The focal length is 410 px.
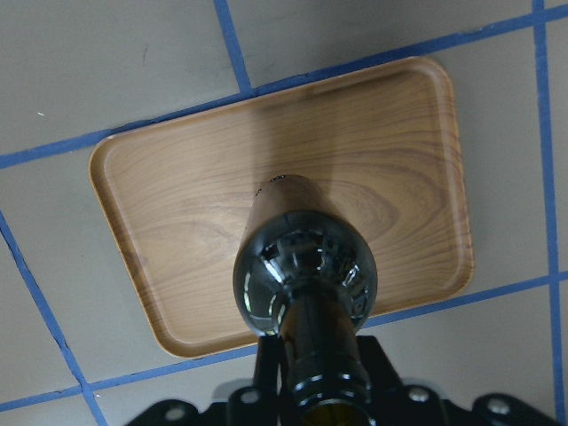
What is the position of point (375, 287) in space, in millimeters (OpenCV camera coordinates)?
(46, 37, 212)

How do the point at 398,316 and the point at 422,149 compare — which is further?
the point at 398,316

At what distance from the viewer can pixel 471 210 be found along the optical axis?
0.378 meters

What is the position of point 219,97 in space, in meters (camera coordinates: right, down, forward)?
(-0.055, -0.097, 0.340)

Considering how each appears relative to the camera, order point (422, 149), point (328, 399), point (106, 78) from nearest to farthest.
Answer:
point (328, 399) < point (106, 78) < point (422, 149)

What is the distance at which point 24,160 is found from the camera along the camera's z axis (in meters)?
0.350

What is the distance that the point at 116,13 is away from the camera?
1.044ft

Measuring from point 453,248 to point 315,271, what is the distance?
9.76 inches

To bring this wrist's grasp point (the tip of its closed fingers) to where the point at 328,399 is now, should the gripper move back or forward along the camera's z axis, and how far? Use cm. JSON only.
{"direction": "back", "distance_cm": 4.4}

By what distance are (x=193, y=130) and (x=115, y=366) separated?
25.3 cm

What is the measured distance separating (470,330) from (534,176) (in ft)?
0.539

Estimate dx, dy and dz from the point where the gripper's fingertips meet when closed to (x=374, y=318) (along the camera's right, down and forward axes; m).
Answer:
(0.075, 0.046, 0.250)

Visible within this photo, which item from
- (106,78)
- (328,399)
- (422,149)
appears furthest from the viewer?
(422,149)

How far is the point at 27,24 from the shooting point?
12.53 inches

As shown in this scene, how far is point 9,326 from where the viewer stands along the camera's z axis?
39.9 cm

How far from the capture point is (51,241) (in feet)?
1.226

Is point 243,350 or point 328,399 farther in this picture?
point 243,350

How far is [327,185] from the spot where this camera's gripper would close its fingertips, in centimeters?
22.2

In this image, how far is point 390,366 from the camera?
13.4cm

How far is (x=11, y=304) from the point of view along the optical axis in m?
0.392

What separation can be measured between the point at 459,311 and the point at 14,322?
0.437 metres

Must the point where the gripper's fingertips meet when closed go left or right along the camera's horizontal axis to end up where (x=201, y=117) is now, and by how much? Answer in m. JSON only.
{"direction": "left", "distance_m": 0.084}

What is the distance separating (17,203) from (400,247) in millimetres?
347

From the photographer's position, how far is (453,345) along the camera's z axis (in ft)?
1.388

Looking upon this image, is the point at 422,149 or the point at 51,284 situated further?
the point at 51,284

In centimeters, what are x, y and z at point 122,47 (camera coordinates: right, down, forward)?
(-13.0, -13.3, 32.6)

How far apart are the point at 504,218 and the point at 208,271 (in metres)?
0.280
